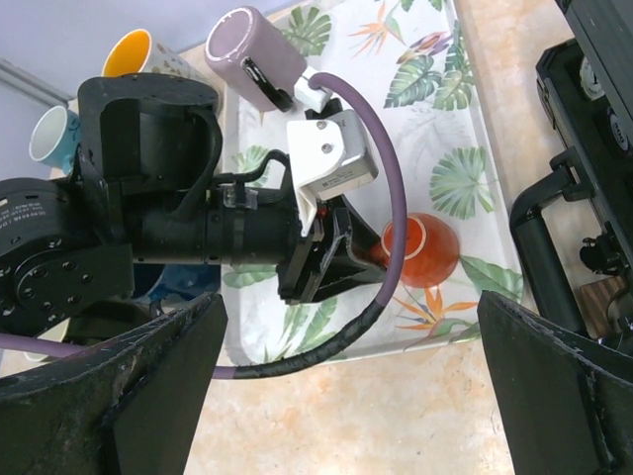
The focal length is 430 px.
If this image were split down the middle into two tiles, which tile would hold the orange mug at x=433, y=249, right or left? Right
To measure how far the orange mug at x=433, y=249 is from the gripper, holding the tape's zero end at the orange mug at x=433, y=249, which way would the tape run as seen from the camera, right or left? Left
